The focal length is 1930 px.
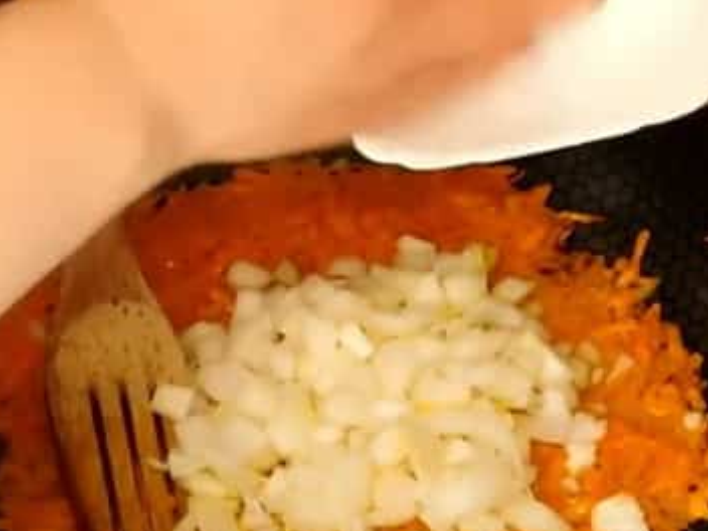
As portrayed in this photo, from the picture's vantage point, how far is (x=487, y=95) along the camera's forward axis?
1.88 feet

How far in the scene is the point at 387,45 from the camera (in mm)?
539

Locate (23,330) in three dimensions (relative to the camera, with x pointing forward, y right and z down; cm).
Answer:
(75, -13, 3)

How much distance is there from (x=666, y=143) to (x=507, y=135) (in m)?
0.24

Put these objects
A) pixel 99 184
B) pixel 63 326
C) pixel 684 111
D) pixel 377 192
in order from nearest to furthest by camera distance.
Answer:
pixel 99 184 → pixel 684 111 → pixel 63 326 → pixel 377 192

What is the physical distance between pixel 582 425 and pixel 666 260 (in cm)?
10

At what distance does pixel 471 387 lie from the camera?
0.75 m

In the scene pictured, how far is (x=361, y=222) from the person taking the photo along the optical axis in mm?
823

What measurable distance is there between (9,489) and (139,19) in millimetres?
280

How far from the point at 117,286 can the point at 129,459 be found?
0.06 metres

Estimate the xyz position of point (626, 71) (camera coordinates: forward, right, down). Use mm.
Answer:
(573, 81, -57)

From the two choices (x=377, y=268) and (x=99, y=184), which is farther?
(x=377, y=268)

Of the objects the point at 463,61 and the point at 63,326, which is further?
the point at 63,326

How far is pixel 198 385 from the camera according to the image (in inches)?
29.5

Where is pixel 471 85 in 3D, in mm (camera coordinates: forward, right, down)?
(568, 35, -53)

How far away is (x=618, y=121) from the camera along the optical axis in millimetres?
572

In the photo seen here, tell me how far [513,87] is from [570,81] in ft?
0.06

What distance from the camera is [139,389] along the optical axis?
707mm

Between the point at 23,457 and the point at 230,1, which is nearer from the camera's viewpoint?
the point at 230,1

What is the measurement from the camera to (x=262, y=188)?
0.83 meters

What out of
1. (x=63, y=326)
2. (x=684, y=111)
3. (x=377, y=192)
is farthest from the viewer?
(x=377, y=192)

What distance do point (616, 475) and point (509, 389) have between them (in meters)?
0.05

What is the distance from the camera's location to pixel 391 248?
82 centimetres
